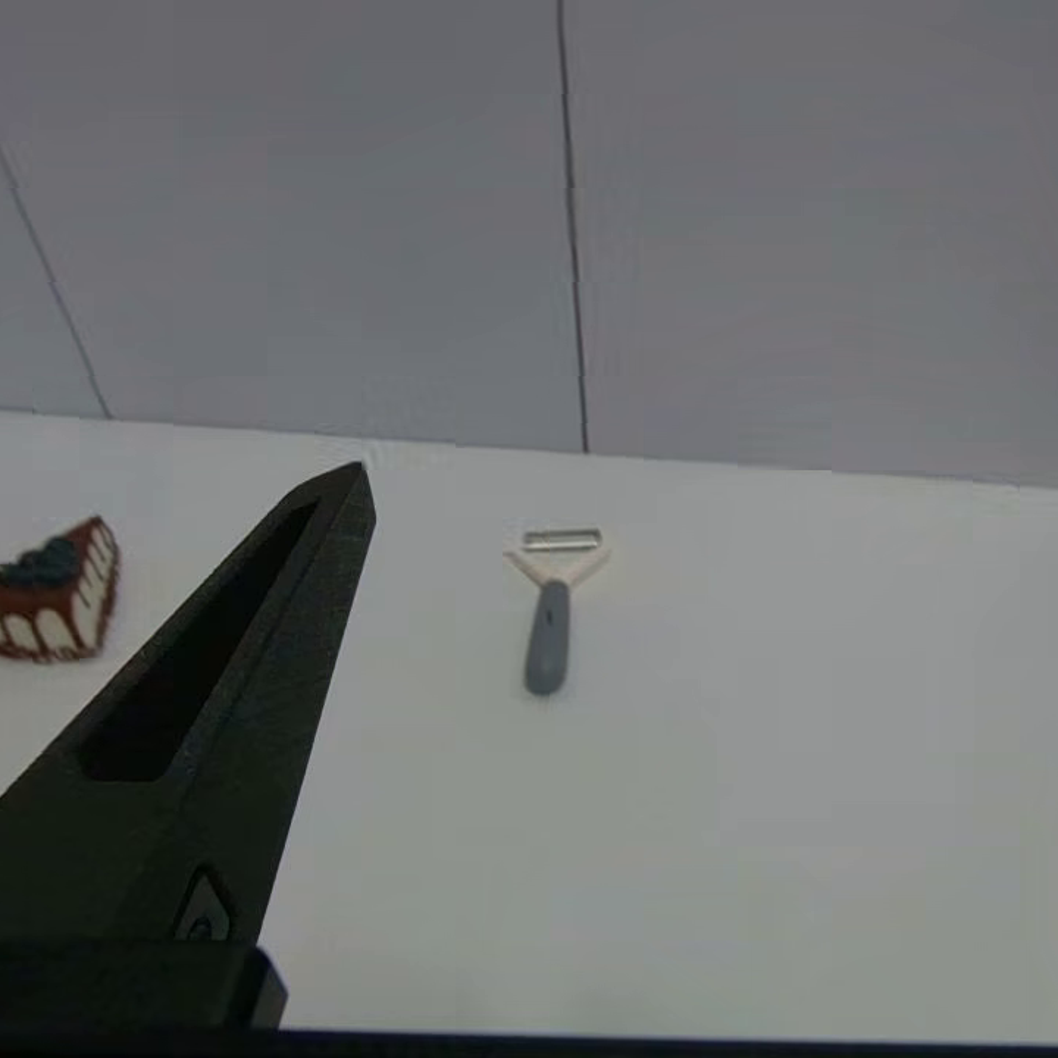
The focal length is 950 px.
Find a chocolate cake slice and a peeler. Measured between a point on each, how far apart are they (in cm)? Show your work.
Chocolate cake slice: at (38, 604), depth ~ 51.4 cm
Peeler: at (556, 541), depth ~ 63.6 cm
Gap in the image plane ~ 27.3 cm
Depth gap = 63.6 - 51.4 = 12.2 cm
Distance = sqrt(gap in the image plane**2 + depth gap**2) = sqrt(27.3**2 + 12.2**2) = 29.9 cm
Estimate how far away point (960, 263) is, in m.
0.577
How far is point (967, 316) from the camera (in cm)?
59.6
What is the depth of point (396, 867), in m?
0.451
